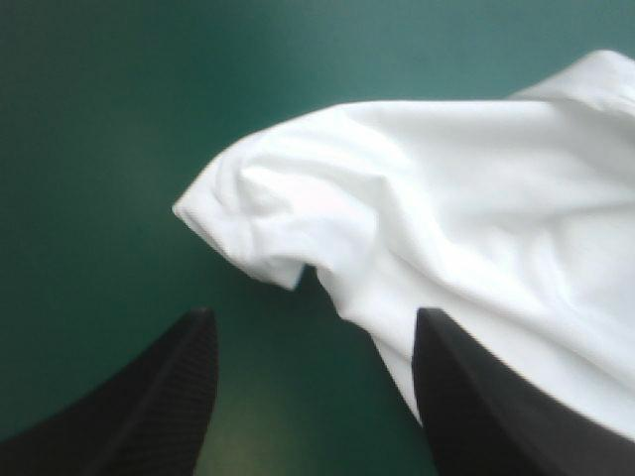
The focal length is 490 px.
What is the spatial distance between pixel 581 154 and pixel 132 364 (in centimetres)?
24.6

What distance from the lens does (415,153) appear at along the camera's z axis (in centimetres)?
26.9

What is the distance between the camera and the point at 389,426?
0.852 feet

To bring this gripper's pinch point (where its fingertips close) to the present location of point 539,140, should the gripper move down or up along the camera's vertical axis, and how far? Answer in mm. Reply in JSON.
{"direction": "up", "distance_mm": 70}

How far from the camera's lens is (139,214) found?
0.311 meters

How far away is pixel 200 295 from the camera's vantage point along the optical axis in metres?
0.293

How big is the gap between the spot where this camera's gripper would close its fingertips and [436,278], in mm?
145

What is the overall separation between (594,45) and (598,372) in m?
0.169

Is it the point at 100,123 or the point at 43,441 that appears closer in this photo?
the point at 43,441

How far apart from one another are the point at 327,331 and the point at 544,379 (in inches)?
4.33

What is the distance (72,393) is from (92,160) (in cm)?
14.7

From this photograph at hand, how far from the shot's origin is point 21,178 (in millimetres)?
336

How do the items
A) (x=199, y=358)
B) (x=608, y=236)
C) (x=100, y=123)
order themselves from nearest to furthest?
(x=199, y=358) → (x=608, y=236) → (x=100, y=123)

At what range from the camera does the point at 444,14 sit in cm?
28.6

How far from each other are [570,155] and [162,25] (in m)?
0.265

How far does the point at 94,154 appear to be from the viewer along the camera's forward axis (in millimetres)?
326

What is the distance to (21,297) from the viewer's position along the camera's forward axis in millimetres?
319

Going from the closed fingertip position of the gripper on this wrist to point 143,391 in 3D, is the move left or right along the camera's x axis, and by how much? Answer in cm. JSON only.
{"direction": "left", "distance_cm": 2.9}

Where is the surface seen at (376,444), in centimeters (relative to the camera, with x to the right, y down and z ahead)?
(3.3, 12.2, 26.0)

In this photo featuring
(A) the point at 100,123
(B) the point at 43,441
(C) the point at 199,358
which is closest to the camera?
(B) the point at 43,441

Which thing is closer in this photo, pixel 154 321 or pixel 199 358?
pixel 199 358

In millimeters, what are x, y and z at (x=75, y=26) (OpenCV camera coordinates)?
(-167, -132, 349)

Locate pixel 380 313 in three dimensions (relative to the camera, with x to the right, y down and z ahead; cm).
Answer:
(3.4, 5.1, 24.8)

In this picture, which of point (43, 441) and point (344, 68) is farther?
point (344, 68)

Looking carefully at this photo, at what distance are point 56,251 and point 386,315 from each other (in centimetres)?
21.7

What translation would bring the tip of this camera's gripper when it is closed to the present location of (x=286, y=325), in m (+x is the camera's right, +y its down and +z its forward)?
(-0.017, 0.032, 0.159)

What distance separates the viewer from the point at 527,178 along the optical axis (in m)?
0.254
